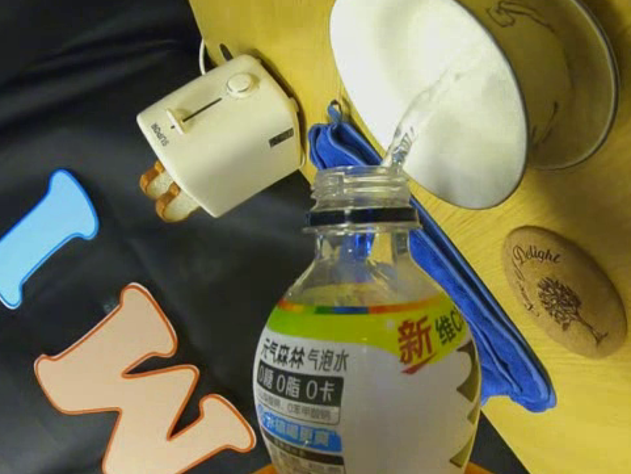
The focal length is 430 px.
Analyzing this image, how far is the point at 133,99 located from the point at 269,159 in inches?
19.67

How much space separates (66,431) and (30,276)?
34.2 cm

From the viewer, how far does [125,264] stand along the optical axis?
704 millimetres

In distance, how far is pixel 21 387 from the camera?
64.3 centimetres

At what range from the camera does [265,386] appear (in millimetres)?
91

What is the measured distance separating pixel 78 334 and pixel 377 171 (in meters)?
0.75

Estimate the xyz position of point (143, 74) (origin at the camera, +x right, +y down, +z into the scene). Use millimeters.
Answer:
(-399, -431, 842)

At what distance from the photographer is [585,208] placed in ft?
0.50

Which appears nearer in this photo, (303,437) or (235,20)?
(303,437)

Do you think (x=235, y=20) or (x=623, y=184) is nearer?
(x=623, y=184)

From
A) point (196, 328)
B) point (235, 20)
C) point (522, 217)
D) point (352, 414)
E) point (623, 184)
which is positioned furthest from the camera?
point (196, 328)

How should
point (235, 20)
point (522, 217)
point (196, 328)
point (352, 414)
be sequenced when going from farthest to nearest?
1. point (196, 328)
2. point (235, 20)
3. point (522, 217)
4. point (352, 414)

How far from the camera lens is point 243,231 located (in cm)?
73.0

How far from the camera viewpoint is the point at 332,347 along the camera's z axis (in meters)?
0.08

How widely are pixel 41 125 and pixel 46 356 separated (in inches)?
23.43

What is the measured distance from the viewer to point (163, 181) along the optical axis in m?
0.52

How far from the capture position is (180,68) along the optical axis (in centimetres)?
83.8

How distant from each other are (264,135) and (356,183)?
395 mm

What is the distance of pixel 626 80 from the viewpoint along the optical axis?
96mm

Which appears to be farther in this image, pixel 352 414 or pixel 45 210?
pixel 45 210

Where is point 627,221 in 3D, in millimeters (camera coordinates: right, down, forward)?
(120, -12, 131)

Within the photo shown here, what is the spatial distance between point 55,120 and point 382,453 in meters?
1.05

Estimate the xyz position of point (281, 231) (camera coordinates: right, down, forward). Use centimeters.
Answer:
(-6.0, -1.1, 73.5)
